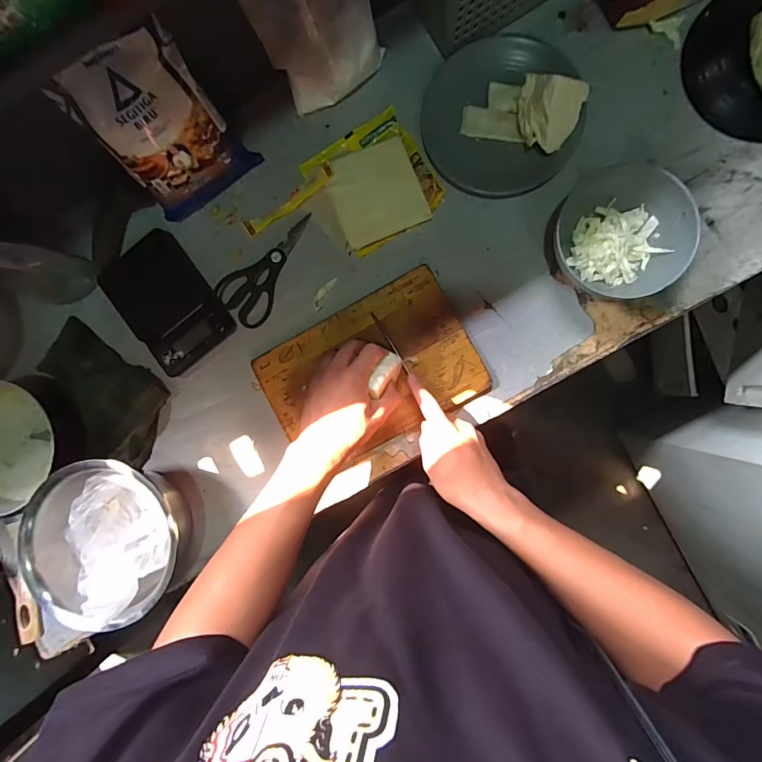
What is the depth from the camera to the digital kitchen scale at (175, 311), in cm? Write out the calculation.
Opposite edges: (128, 249), (206, 355)
True span parallel to the image plane ~ 20.2 cm
Span in pixels = sqrt((206 - 128)**2 + (355 - 249)**2) = 132 px
Focal length ~ 400 px
Depth = focal length * true span / span in pixels = 400 * 20.2 / 132 = 61.2 cm
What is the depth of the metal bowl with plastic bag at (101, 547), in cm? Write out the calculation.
Opposite edges: (101, 459), (101, 632)
True span parallel to the image plane ~ 24.7 cm
Span in pixels = 632 - 459 = 173 px
Depth = focal length * true span / span in pixels = 400 * 24.7 / 173 = 57.1 cm
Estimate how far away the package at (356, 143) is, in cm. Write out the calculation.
Opposite edges: (324, 148), (385, 243)
True span parallel to the image plane ~ 16.5 cm
Span in pixels = sqrt((385 - 324)**2 + (243 - 148)**2) = 113 px
Depth = focal length * true span / span in pixels = 400 * 16.5 / 113 = 58.4 cm
